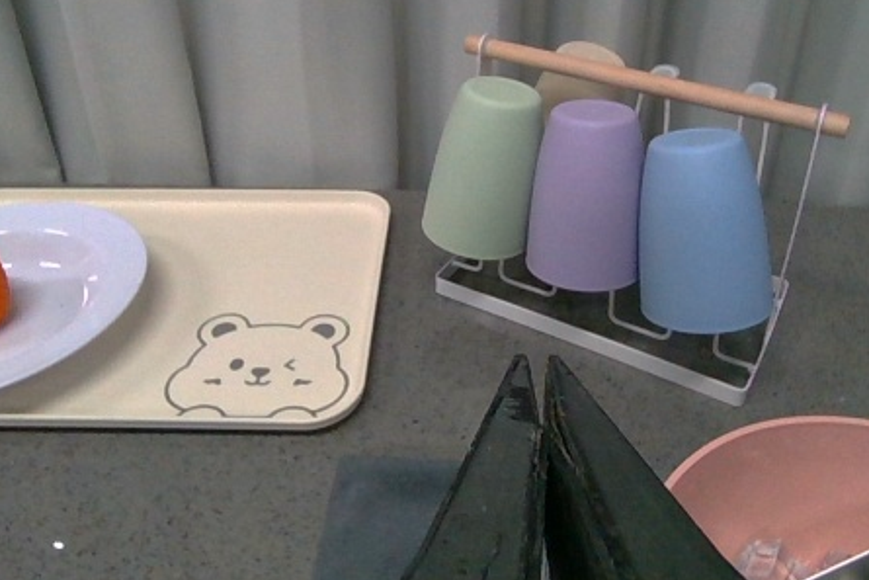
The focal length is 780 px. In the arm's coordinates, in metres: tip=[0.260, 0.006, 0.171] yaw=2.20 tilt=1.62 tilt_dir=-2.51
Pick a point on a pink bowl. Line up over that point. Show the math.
Pink bowl: at (842, 495)
Spot straight below the gripper: below the picture
Gap right in the picture ≈ 0.161 m
Gap up in the picture ≈ 0.167 m
Picture right, in the arm's axes = (cos(yaw), sin(yaw)) = (cos(2.20), sin(2.20)) = (-0.589, 0.808)
Picture up, in the arm's axes = (-sin(yaw), cos(yaw)) = (-0.808, -0.589)
Move = gap right × picture right + gap up × picture up = 0.161 × (-0.589, 0.808) + 0.167 × (-0.808, -0.589) = (-0.230, 0.032) m
Goal = tip + move = (0.260, 0.006) + (-0.230, 0.032) = (0.030, 0.038) m
Distance to move = √((-0.230)² + 0.032²) = 0.232 m
Lined up before moving (within 0.02 m)? 0.232 ≥ 0.02, so no
